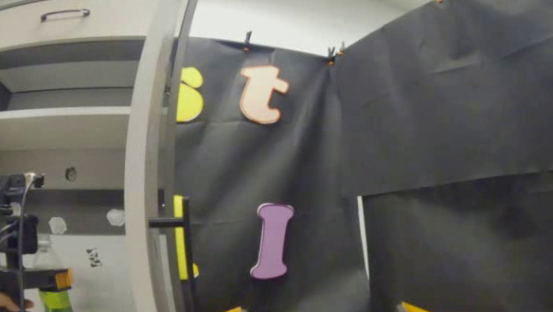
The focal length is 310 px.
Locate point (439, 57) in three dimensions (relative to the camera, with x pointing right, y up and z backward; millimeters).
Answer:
(468, 349, -761)

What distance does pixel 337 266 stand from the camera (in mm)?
1047

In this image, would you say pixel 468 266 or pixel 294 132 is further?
pixel 294 132

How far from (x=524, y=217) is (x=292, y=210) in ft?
2.48

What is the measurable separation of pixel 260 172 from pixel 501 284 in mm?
861

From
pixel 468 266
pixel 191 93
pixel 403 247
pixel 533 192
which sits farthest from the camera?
pixel 191 93

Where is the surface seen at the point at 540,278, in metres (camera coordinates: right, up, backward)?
(0.611, -0.307, -0.445)

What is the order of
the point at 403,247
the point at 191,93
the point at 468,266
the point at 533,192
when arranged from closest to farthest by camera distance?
the point at 533,192
the point at 468,266
the point at 403,247
the point at 191,93

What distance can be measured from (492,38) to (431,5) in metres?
0.31

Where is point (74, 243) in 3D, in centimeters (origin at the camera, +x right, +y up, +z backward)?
(-47.3, -20.3, -55.2)

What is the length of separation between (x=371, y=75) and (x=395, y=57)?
0.13 meters

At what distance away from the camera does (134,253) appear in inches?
7.72

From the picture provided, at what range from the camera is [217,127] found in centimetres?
107.2

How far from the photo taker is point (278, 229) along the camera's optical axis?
1.03 metres

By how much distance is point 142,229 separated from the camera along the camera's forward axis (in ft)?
0.66

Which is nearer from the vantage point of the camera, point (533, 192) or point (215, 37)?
point (533, 192)

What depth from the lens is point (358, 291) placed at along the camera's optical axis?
3.335ft

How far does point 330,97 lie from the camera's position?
123.8cm

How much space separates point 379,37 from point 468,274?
96.8 cm

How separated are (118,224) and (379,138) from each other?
0.82m

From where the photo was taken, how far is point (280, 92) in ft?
3.92

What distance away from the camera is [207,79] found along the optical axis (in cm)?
111.7

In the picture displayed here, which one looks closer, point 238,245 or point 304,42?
point 238,245
